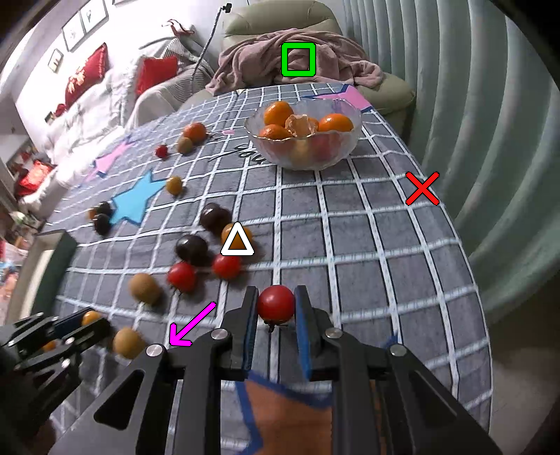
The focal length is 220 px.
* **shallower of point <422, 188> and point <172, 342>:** point <172, 342>
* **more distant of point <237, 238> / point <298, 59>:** point <298, 59>
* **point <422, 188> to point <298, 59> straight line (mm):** 796
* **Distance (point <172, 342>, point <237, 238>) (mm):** 93
